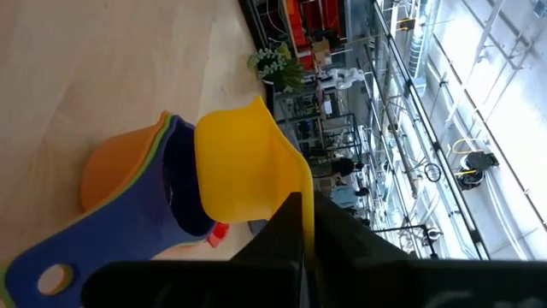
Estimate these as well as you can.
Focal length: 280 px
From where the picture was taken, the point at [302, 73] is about 0.678 metres away.
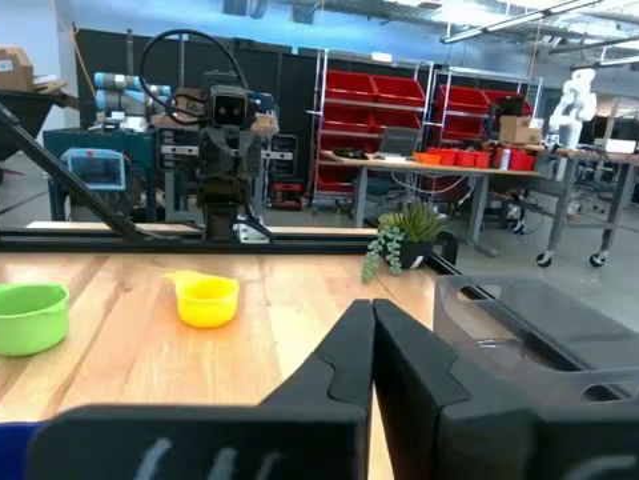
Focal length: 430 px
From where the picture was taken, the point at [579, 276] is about 3.158 metres away.
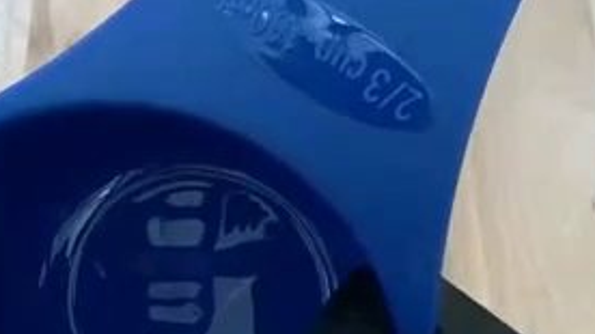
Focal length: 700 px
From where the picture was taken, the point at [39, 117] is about 0.086 metres away.
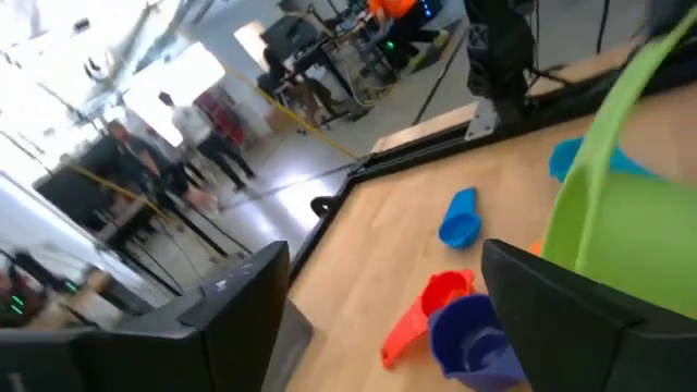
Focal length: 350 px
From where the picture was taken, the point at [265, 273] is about 0.086 metres away.
